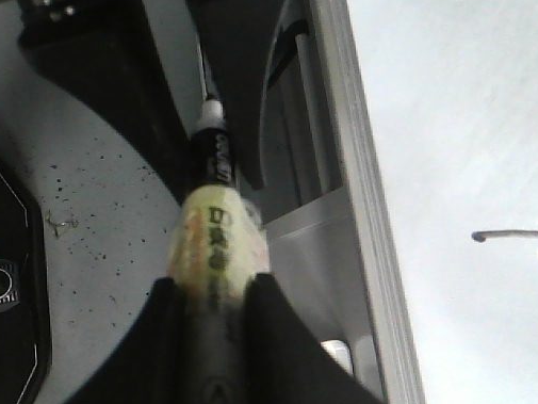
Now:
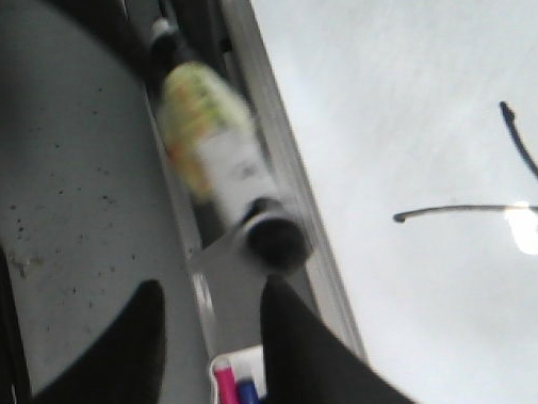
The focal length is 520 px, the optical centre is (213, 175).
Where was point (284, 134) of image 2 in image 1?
[359, 131]
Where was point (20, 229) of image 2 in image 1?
[59, 189]
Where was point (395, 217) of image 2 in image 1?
[474, 235]
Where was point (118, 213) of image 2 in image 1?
[155, 186]
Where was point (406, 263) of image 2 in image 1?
[480, 287]
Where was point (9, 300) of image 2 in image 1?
[41, 257]
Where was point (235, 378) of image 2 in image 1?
hidden
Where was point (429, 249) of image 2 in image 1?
[510, 276]
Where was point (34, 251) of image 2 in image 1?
[70, 213]
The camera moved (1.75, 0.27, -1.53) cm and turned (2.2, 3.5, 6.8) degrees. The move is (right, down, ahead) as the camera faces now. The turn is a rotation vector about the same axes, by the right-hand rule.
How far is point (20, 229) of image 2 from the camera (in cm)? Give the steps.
Same point in image 1: (59, 189)
Lens distortion: small
Without the rotation = (59, 189) rotated by (-2.2, -3.5, -6.8) degrees = (27, 230)
Parallax in x = 27 − 20 = 7 px, too small to triangulate
Depth ≈ 103.3 cm
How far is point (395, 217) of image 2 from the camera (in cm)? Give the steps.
Same point in image 1: (474, 235)
Lens distortion: small
Without the rotation = (474, 235) rotated by (-2.2, -3.5, -6.8) degrees = (443, 225)
Parallax in x = 443 − 395 = 48 px
Pixels from centre = 443 − 213 = 230 px
Depth = (focal length × move right − pixels from centre × move ahead) / parallax = (520 × 1.75 − 230 × (-1.53)) / 48 = (910 − (-351.9)) / 48 = 1261.9 / 48 = 26.3 cm
